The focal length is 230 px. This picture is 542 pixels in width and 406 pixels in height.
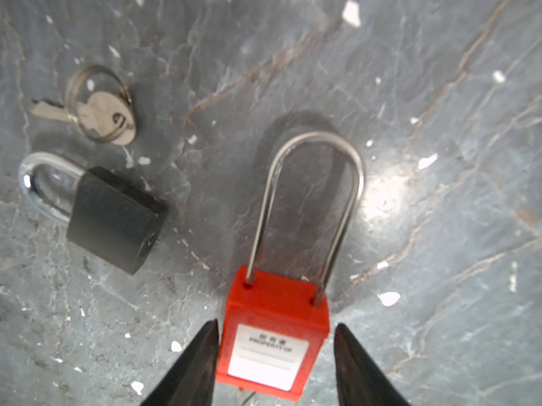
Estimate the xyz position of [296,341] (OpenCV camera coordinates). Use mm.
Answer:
(9, 47, 83)

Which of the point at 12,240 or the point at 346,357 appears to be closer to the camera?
the point at 346,357

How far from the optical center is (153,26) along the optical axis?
69mm

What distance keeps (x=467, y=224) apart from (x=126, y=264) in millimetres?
129

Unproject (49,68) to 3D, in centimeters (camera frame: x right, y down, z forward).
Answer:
(-7.3, -4.2, 7.7)

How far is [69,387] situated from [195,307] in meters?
0.128

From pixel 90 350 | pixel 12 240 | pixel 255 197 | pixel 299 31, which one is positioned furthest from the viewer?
pixel 90 350

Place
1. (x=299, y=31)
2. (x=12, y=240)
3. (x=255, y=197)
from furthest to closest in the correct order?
1. (x=12, y=240)
2. (x=255, y=197)
3. (x=299, y=31)

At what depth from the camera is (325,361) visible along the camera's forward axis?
117mm

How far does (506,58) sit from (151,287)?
0.151 m

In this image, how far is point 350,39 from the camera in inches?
2.53

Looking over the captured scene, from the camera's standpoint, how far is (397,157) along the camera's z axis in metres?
0.075

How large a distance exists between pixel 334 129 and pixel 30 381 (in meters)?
0.245

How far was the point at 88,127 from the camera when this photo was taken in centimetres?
8.2

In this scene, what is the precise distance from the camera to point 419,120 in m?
0.070

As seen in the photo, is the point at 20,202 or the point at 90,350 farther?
the point at 90,350

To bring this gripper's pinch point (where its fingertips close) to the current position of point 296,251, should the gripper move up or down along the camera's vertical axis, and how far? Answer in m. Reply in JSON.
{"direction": "up", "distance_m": 0.032}

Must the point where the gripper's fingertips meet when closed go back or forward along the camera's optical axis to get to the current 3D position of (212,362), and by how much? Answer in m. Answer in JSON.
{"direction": "back", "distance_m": 0.024}

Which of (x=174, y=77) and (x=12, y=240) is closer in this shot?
(x=174, y=77)

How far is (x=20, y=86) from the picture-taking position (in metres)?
0.081

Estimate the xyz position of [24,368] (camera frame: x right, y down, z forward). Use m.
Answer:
(-0.162, 0.103, 0.154)

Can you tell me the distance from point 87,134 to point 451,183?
0.421 ft

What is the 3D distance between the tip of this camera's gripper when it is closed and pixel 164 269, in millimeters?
55

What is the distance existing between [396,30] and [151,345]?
16.9cm

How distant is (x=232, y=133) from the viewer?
78 mm

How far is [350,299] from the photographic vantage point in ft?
0.328

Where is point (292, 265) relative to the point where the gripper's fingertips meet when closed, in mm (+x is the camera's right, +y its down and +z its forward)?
(8, -26, 2)
